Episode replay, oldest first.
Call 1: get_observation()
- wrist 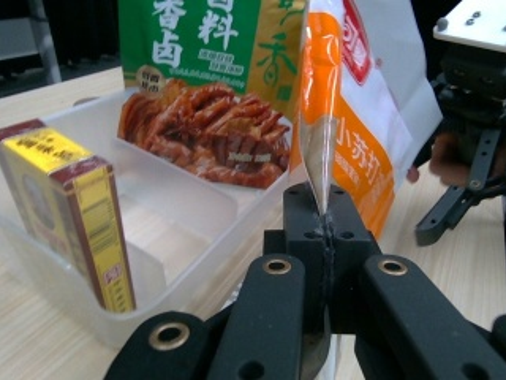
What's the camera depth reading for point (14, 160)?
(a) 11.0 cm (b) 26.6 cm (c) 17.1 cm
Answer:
(c)
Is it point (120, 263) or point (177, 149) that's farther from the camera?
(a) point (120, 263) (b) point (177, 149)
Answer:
(b)
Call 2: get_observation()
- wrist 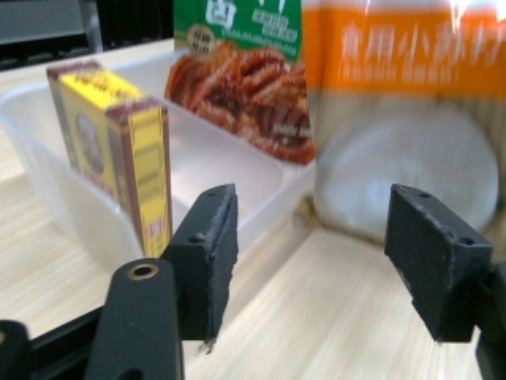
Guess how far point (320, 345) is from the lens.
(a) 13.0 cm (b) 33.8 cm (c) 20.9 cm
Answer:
(c)
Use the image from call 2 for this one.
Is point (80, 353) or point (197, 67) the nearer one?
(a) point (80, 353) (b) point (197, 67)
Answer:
(a)
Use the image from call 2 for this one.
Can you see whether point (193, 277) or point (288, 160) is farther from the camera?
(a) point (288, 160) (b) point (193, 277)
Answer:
(a)
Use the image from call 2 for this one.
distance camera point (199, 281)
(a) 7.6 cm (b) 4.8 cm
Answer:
(a)
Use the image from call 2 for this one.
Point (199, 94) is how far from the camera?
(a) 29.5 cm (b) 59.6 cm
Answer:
(a)
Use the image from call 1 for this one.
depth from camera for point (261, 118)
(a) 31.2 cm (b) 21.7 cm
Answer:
(a)
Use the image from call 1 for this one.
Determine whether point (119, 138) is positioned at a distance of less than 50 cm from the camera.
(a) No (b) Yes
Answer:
(b)
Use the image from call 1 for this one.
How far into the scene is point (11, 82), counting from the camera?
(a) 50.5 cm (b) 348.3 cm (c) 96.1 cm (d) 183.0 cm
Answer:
(d)
